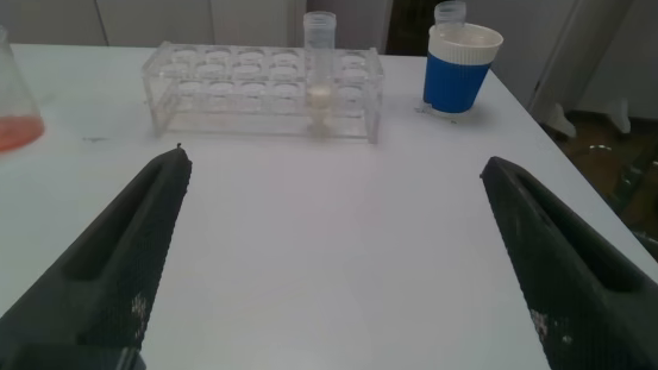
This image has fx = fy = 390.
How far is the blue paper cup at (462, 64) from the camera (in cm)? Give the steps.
True size ≈ 9.9 cm
Edges: (458, 113), (467, 23)
Size in pixels = √((467 − 458)² + (113 − 23)²) = 90 px
Distance = focal length × true size ÷ size in pixels = 390 × 9.9 ÷ 90 = 42.9 cm
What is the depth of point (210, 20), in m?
1.333
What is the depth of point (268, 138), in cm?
41.1
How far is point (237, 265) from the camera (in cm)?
28.7
